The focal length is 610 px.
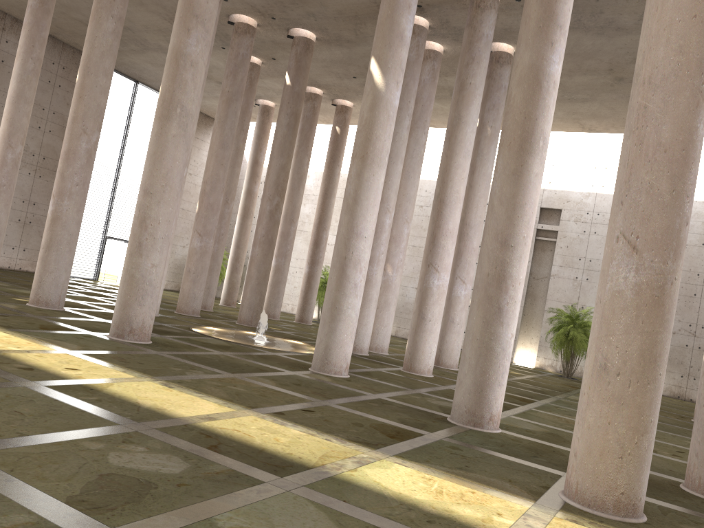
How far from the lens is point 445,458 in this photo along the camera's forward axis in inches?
289

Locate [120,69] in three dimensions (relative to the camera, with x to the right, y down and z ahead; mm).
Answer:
(-11387, -9593, 30009)

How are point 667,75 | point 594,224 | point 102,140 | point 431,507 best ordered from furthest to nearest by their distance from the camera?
1. point 102,140
2. point 594,224
3. point 667,75
4. point 431,507

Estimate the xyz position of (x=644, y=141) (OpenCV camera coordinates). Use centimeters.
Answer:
(312, -131, 650)

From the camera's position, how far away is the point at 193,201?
35874 mm

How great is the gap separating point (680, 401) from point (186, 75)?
71.8 feet

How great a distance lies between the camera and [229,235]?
122 feet

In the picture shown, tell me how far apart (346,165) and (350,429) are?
88.6 ft

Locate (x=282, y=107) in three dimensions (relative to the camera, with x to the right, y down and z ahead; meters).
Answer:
(-2.42, -5.47, 21.33)

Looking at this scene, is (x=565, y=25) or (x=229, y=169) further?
(x=229, y=169)

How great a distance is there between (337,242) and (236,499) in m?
8.54

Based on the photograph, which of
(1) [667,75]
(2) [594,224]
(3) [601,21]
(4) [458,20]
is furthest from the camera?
(2) [594,224]

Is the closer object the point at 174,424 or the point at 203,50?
the point at 174,424

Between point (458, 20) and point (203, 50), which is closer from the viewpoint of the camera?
point (203, 50)

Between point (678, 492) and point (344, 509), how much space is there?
529cm

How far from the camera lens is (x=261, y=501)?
15.8 feet

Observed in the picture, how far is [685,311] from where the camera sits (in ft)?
82.4

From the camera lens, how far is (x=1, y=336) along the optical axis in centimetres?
994

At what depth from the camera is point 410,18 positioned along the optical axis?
13.2 metres

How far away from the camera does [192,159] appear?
35305 millimetres

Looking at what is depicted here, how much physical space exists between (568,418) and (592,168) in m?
17.6

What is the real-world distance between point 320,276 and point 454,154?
522 inches

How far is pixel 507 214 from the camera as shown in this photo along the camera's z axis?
9833 millimetres
